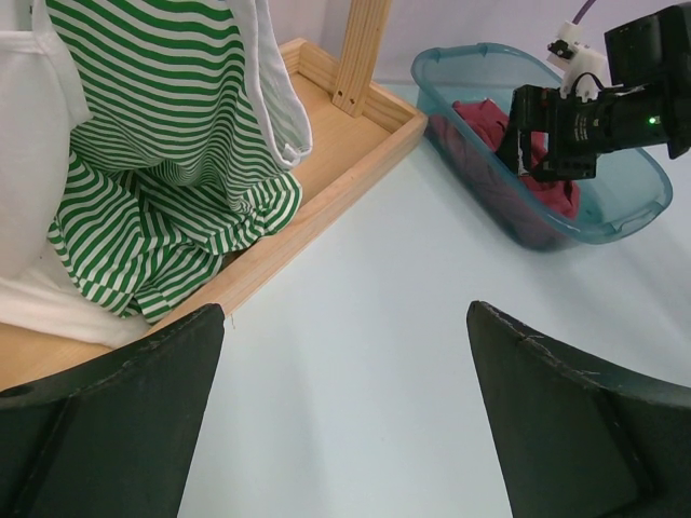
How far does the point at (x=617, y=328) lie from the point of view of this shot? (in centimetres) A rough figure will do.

50

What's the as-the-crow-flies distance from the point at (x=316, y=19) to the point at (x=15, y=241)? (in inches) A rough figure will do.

20

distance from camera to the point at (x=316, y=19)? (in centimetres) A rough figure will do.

61

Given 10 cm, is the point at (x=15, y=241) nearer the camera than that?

No.

